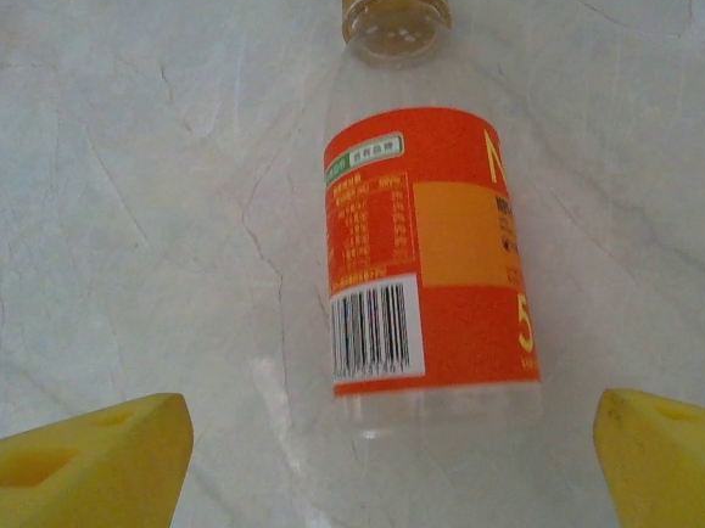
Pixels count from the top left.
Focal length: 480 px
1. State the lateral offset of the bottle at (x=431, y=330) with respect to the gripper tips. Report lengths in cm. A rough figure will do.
Best guess: 1 cm right.
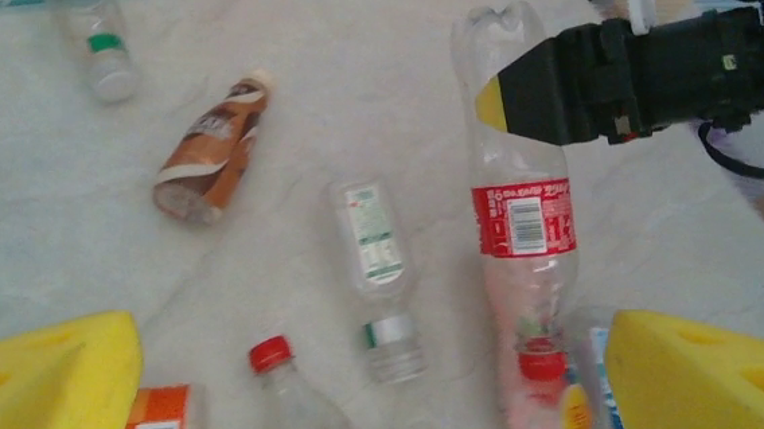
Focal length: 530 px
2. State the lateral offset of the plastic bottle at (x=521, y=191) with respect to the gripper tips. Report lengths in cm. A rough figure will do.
Best guess: 9 cm right.
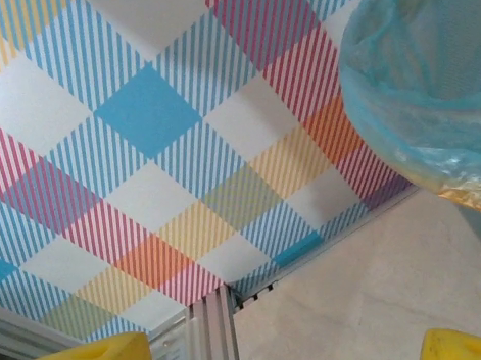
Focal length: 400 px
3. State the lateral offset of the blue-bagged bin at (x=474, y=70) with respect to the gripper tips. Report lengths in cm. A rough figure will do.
Best guess: 18 cm right.
